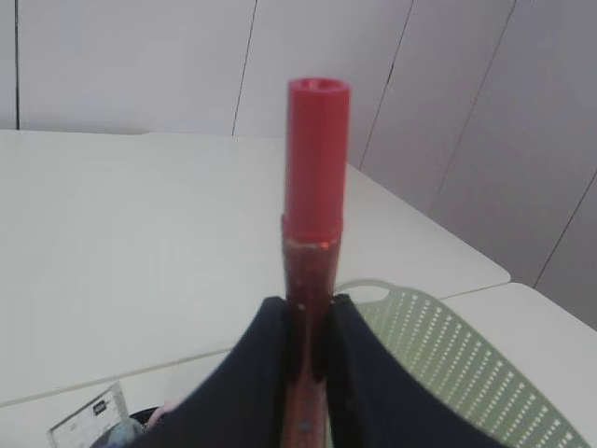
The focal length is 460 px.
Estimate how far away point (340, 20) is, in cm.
101.5
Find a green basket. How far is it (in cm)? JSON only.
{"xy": [434, 344], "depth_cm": 42.5}
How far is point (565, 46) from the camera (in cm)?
113.5
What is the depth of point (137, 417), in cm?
23.1
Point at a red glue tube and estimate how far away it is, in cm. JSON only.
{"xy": [318, 100], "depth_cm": 8.8}
